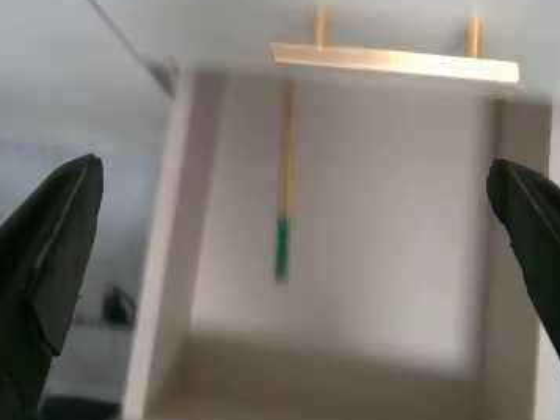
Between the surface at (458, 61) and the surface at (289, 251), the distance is 32 centimeters.
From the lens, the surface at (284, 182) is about 61 centimeters away.
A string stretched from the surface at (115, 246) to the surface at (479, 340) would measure 68 centimeters.
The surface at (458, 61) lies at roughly 34 centimeters from the camera.
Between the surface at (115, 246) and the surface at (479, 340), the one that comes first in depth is the surface at (479, 340).
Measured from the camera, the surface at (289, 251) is 60 centimeters away.
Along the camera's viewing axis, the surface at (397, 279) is 59 centimeters out.
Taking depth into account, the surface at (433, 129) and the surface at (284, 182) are 19 centimeters apart.
